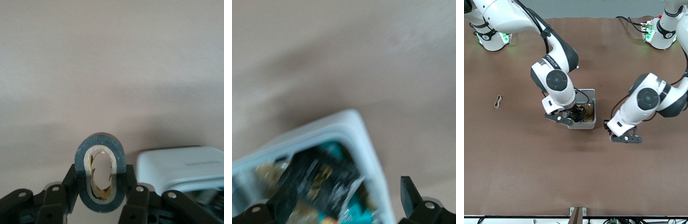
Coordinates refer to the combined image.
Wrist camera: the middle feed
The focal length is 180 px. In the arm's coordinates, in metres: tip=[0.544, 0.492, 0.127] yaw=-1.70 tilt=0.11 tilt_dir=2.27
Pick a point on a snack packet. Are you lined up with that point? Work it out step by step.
Snack packet: pixel (319, 182)
Going straight down, the gripper lands at: (349, 177)
Offset right in the image ≈ -0.027 m
Offset up in the image ≈ -0.003 m
Image right, in the arm's axes = (cos(yaw), sin(yaw)) = (cos(-1.70), sin(-1.70)) = (-0.129, -0.992)
Image up, in the arm's axes = (-sin(yaw), cos(yaw)) = (0.992, -0.129)
Move = offset right · image right + offset up · image up = -0.027 · (-0.129, -0.992) + (-0.003) · (0.992, -0.129) = (0.001, 0.027) m
Target = tip + move = (0.544, 0.492) + (0.001, 0.027) = (0.545, 0.519) m
Distance to move = √(0.001² + 0.027²) = 0.027 m
Lined up (within 0.02 m)? 0.027 ≥ 0.02, so no
